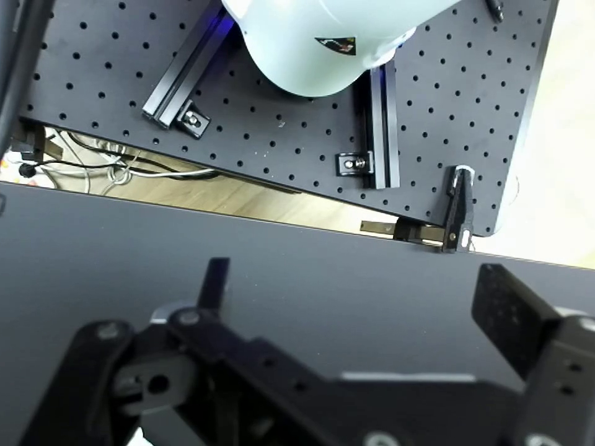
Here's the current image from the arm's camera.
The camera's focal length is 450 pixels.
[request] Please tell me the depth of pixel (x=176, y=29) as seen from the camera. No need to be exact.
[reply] 0.46 m.
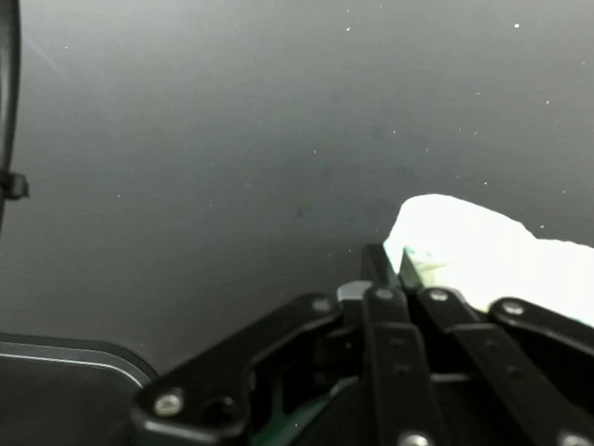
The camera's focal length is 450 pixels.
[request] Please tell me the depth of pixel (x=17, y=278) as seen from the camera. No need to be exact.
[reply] 0.45 m.
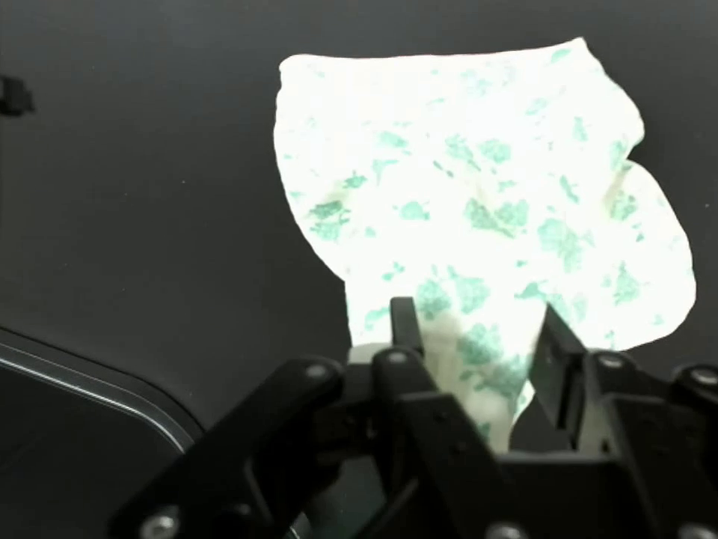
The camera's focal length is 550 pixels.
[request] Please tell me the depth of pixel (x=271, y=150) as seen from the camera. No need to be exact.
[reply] 0.27 m.
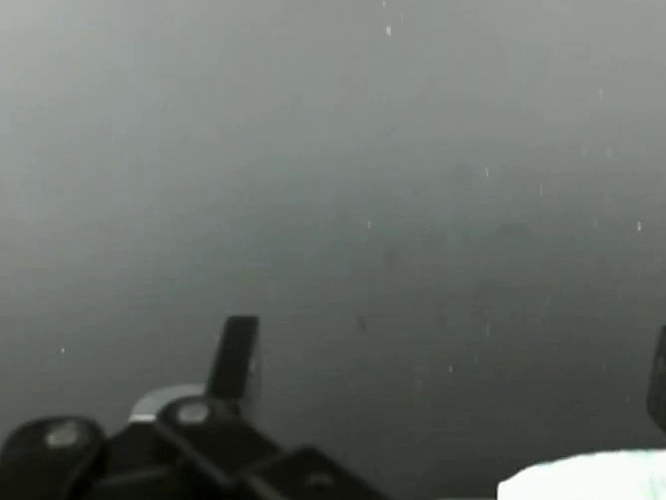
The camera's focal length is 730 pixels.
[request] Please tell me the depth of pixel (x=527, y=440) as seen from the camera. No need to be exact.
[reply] 0.40 m.
